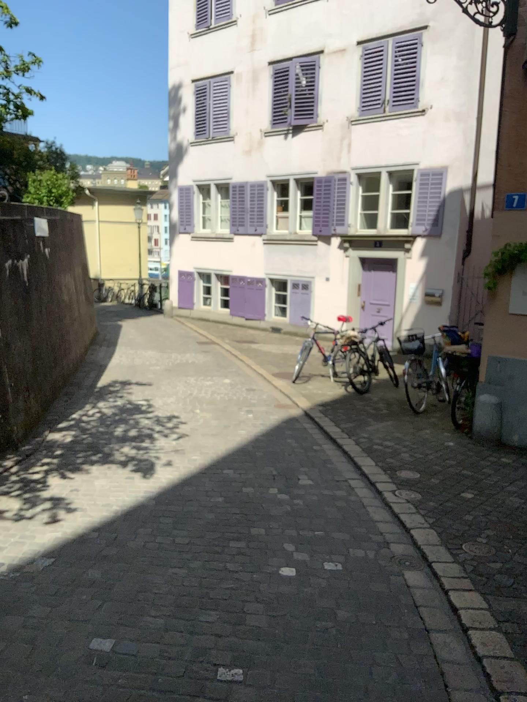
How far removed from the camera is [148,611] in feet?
8.83

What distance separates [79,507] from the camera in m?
3.97

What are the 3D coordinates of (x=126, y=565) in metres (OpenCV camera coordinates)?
(-0.74, 1.16, 3.14)

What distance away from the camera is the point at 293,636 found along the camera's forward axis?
8.44 ft

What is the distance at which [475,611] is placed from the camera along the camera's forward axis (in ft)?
9.26

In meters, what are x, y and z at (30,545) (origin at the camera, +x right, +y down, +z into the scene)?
(-1.33, 1.12, 3.33)

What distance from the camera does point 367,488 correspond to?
464 cm

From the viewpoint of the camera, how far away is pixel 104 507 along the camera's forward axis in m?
3.99

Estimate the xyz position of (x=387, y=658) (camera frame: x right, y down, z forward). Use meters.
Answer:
(0.51, 1.30, 2.46)

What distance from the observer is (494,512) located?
414 cm

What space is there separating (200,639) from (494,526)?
228 cm

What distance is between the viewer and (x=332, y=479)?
15.8 feet

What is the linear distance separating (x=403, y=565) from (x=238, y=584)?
978 mm

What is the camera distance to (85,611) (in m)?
2.66
